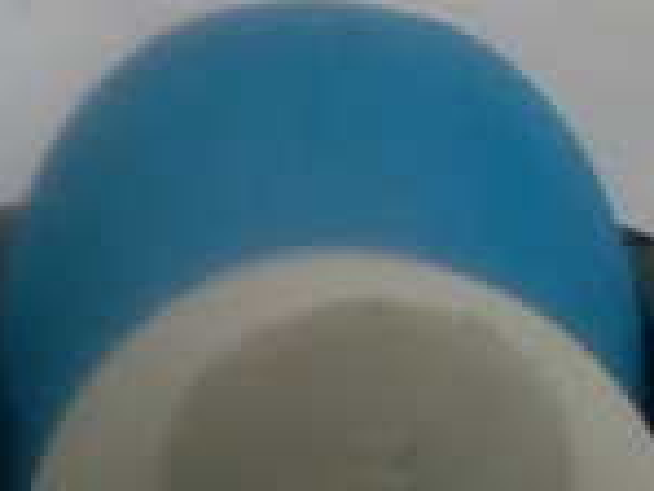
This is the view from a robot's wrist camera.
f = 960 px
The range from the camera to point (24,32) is 37.2cm.
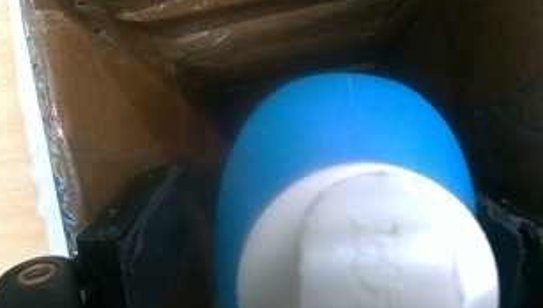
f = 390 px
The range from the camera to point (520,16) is 8.0cm.
